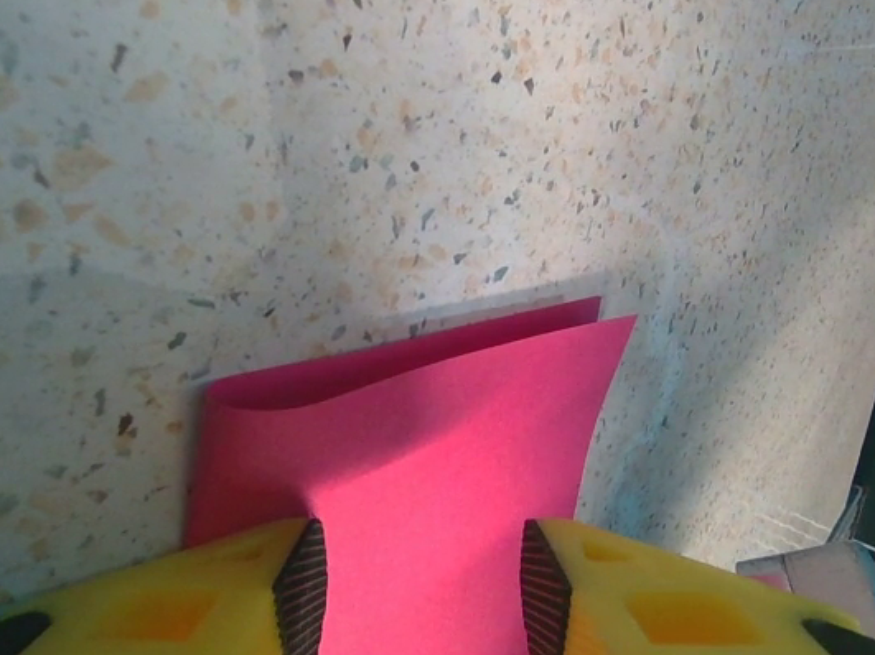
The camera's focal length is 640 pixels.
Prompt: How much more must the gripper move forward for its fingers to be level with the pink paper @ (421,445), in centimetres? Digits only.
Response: 1.5

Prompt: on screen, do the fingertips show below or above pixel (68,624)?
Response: above

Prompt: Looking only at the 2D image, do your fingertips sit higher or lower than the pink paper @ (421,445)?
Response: lower

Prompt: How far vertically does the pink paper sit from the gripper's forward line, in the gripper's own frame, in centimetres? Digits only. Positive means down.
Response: -0.7

